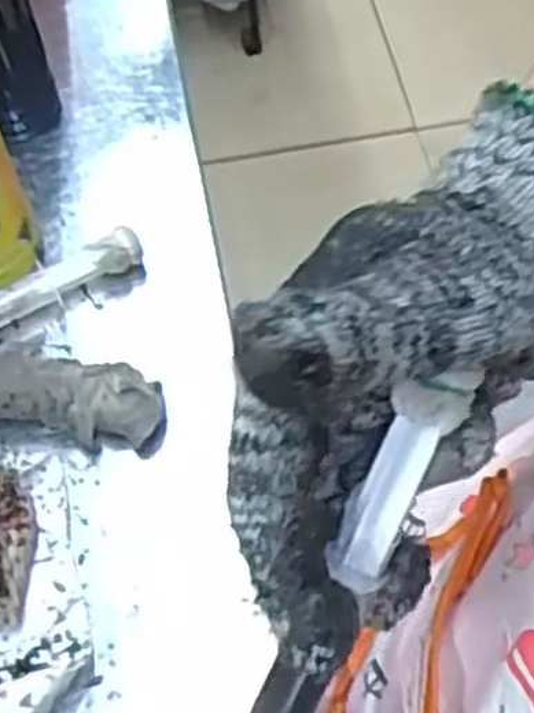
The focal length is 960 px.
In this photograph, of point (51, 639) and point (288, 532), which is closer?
point (288, 532)

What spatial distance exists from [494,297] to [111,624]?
0.27 metres

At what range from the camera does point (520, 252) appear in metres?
0.26

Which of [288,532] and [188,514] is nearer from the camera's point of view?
[288,532]

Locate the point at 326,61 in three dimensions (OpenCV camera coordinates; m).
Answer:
(0.101, -0.497, 1.651)

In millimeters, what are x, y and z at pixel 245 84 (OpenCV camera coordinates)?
(-34, -435, 1572)

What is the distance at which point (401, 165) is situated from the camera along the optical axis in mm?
1604

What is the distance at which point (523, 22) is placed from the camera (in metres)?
1.69

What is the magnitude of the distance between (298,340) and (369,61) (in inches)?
60.46

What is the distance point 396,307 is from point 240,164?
134.3 centimetres

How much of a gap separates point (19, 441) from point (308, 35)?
134.3 cm

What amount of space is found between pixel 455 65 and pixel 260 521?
1503mm

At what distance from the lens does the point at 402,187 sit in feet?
5.35

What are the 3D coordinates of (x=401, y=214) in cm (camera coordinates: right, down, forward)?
(3.5, -3.6, 25.1)

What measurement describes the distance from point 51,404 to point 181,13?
4.129ft

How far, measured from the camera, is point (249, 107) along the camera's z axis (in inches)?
61.23

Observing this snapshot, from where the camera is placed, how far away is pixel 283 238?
5.161 ft

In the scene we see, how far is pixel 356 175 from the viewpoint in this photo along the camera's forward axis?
1.60 m

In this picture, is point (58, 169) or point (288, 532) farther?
point (58, 169)

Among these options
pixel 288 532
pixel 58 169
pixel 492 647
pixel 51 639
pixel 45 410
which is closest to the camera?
pixel 288 532

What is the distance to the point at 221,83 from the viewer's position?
155.3 centimetres

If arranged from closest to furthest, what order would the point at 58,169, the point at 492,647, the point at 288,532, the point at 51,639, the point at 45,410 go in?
1. the point at 288,532
2. the point at 492,647
3. the point at 51,639
4. the point at 45,410
5. the point at 58,169

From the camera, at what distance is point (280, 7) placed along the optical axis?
167.9 centimetres
